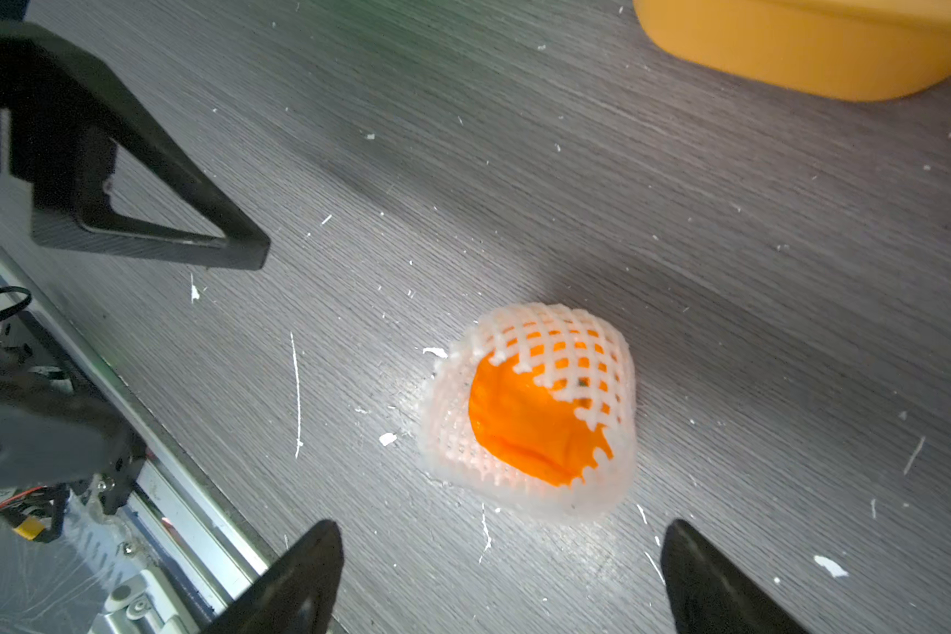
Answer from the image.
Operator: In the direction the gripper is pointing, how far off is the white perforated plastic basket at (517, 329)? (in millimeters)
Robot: approximately 72mm
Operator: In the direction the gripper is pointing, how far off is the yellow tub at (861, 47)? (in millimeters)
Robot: approximately 87mm
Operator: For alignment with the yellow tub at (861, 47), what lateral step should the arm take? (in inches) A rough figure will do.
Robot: 5in right
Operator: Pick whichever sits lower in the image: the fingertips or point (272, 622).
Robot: point (272, 622)
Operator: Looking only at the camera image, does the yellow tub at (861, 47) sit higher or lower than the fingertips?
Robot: higher
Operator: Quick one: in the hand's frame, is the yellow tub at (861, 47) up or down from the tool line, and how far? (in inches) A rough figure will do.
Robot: 4in up
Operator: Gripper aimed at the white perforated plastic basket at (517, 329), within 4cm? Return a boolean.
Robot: true
